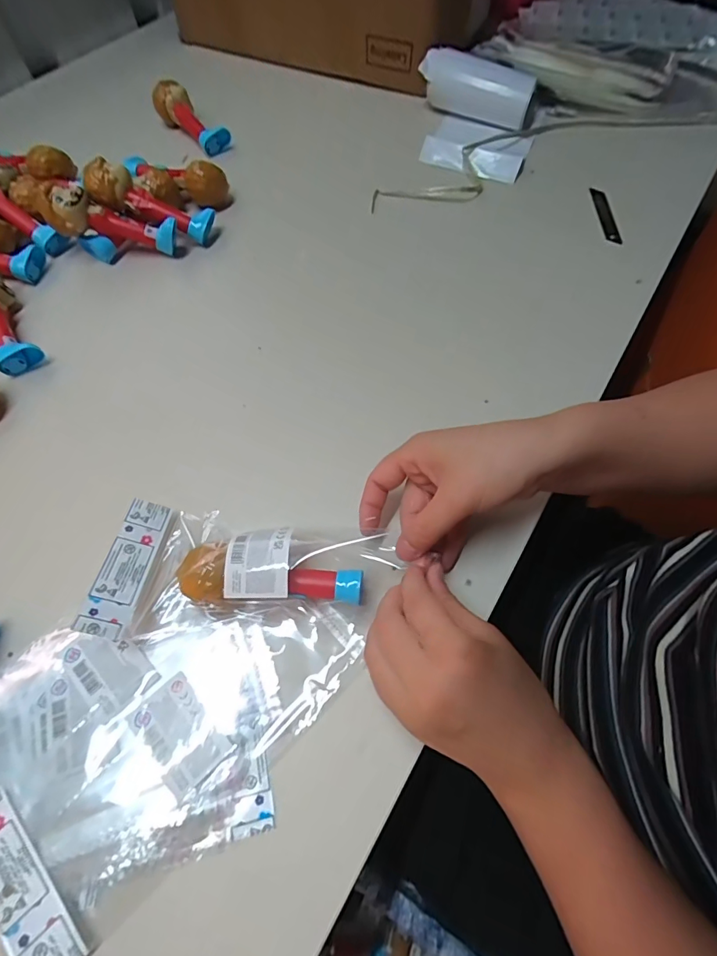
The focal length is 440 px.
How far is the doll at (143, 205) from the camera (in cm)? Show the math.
Endpoints: (83, 172), (213, 226)
Physical span ≈ 14.8 cm
Span in the image = sqrt((213 - 83)^2 + (226 - 172)^2) = 141 px
Depth = focal length * physical span / span in the image = 440 * 14.8 / 141 = 46.2 cm
